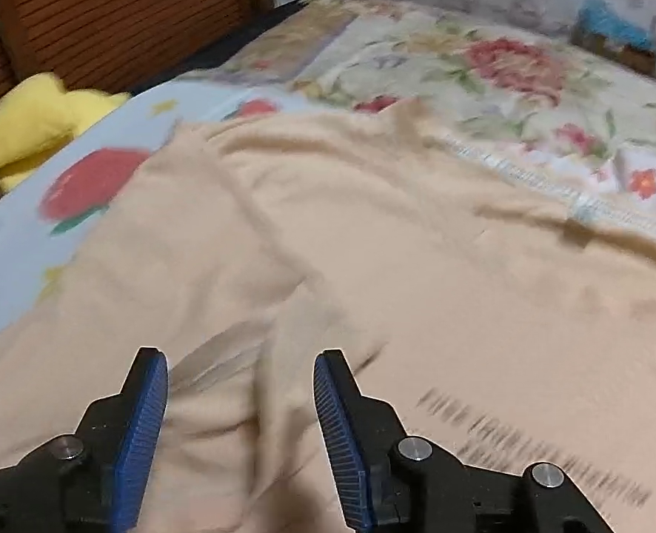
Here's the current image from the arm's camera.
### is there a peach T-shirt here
yes

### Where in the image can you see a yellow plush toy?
(7, 155)

